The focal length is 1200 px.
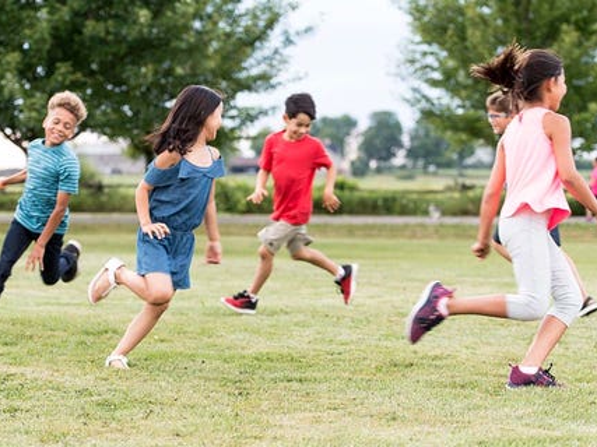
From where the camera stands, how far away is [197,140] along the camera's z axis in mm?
7002

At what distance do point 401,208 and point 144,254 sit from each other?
32.5 metres

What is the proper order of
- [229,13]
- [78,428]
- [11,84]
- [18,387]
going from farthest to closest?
1. [229,13]
2. [11,84]
3. [18,387]
4. [78,428]

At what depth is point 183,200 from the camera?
276 inches

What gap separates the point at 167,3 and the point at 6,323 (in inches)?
678

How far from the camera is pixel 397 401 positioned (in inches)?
232

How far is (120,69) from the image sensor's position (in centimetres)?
2612

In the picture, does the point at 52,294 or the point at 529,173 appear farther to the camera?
the point at 52,294

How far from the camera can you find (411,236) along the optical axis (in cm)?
2927

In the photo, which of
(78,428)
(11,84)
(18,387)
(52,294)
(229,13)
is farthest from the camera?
(229,13)

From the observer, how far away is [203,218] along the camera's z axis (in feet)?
24.2

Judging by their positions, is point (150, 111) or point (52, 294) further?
point (150, 111)

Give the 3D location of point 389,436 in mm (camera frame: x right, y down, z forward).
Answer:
(379, 891, 5016)

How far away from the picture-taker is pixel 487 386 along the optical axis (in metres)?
6.42

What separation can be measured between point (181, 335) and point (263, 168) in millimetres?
2590

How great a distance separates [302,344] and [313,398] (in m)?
2.18

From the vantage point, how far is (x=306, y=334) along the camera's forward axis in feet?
28.6

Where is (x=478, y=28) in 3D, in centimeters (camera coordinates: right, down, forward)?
(444, -480, 2963)

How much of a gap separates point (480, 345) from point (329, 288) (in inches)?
198

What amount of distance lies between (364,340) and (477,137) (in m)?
23.5

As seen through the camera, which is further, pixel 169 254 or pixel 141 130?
pixel 141 130

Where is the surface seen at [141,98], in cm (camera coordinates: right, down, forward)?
(-358, -286, 2733)

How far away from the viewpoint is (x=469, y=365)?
7.22 meters
